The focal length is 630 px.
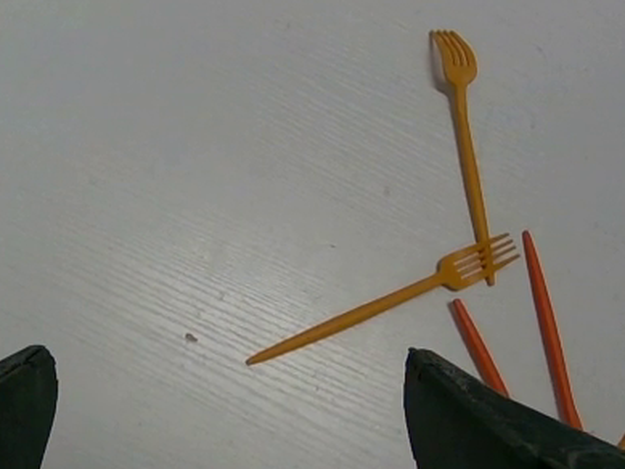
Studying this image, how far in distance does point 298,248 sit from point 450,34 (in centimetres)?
18.7

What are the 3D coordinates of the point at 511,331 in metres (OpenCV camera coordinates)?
(0.121, 0.060, 0.395)

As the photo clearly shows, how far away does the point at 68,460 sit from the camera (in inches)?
12.10

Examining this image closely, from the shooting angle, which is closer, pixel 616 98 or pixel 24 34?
pixel 24 34

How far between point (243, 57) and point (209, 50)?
0.021m

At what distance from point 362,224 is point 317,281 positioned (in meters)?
0.047

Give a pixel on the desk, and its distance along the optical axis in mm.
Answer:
(69, 143), 359 mm

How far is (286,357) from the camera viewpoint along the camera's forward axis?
0.353m

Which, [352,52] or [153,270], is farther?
[352,52]

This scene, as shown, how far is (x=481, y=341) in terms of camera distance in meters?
0.384

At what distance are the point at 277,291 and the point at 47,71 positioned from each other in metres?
0.188

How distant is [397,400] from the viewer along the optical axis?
363 mm

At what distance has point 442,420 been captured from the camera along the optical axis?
0.119m

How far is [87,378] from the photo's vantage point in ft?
1.056

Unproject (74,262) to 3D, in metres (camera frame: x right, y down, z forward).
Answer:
(-0.132, 0.015, 0.339)

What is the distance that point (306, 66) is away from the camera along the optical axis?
41.4 cm

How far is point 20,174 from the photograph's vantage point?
0.346m

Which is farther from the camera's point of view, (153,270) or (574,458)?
(153,270)
